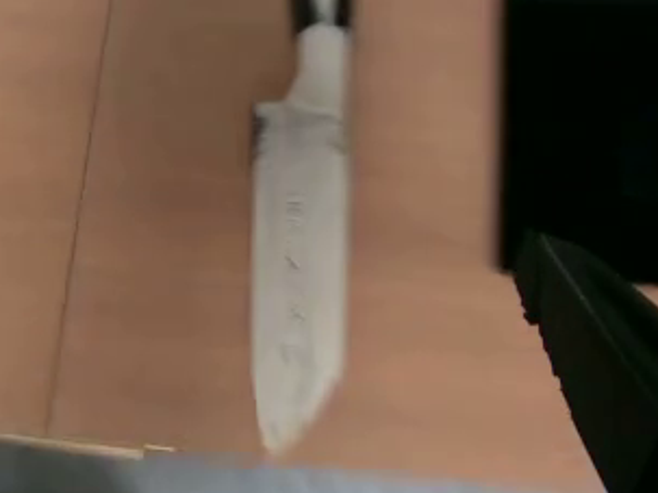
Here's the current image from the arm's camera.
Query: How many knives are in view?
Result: one
Query: how far away is the spot at pixel [622, 161] from the camera in this shot
I need it in centimetres. Number only.
Result: 36.8
Query: I want to know how far the spot at pixel [409, 72] is from the knife at [300, 302]. I need it in centimetres. Number only.
Result: 13.4
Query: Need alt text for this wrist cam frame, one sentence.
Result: A blurry view of a knife with its tip pointing toward the bottom of the frame, with dark shapes at the right.
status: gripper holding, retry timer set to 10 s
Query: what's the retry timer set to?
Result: 10 s
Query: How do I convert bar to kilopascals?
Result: Multiply the value in bar by 100 to get kilopascals.
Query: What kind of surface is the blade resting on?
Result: a brown wood-look surface
